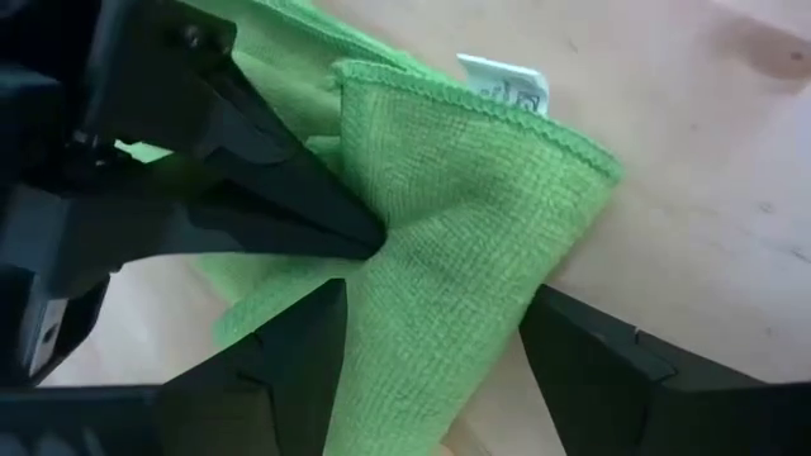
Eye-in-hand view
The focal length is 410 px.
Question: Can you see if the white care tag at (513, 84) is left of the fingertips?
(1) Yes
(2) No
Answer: (2) No

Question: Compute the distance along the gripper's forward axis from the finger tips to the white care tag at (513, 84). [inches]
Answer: 0.4 inches

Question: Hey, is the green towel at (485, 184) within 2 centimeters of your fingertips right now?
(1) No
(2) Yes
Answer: (1) No

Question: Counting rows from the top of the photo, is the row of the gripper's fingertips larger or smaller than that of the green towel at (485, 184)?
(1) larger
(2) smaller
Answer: (1) larger

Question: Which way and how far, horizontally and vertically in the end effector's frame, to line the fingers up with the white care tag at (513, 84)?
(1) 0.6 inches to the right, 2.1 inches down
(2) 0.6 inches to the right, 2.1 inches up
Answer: (2) 0.6 inches to the right, 2.1 inches up

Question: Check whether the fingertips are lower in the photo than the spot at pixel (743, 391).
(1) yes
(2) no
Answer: (2) no

